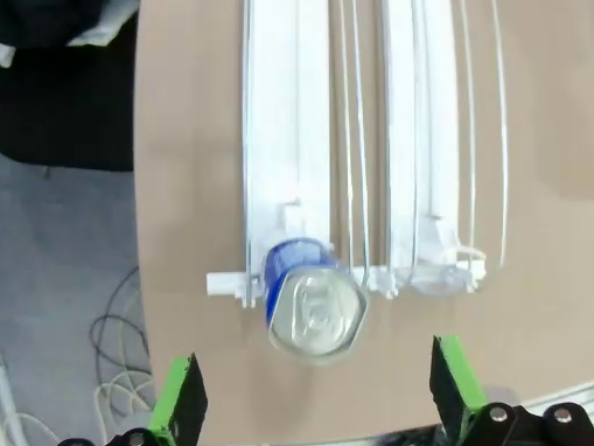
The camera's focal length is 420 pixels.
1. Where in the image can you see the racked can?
(316, 309)
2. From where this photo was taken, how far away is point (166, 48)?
32.1 cm
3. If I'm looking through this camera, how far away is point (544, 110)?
36.4 cm
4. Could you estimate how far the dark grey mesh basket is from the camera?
I can't find the dark grey mesh basket in this picture.
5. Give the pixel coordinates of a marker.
There isn't a marker in this view.
